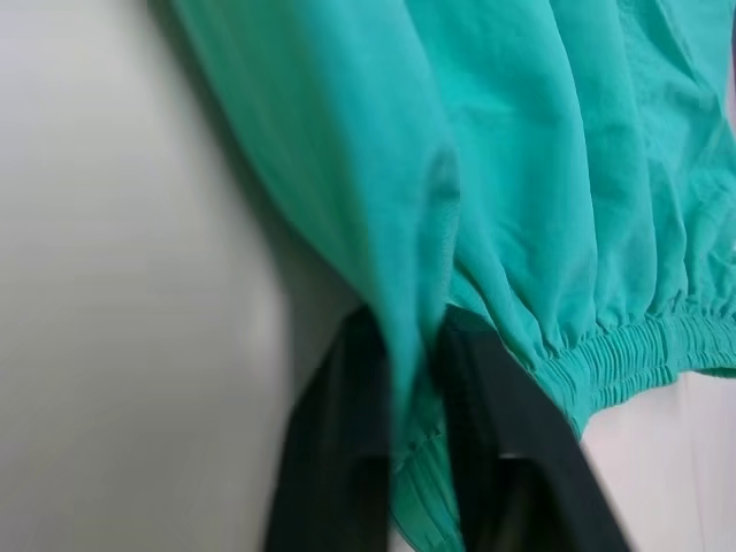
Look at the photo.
Give the depth of the spot at (512, 343) relative to the camera. 10.6 cm.
Could you tell me how far apart the spot at (676, 273) and the spot at (240, 298) really are? 14.6 cm.
Tell me which of the spot at (247, 397) and the spot at (676, 273) is more distant from the lens. The spot at (676, 273).
The spot at (652, 336) nearer to the lens than the spot at (240, 298)? No.
The spot at (89, 85) or the spot at (565, 78), which one's closer? The spot at (89, 85).
Checking: how far is the spot at (652, 336) from the spot at (247, 397)? 12.7 cm.
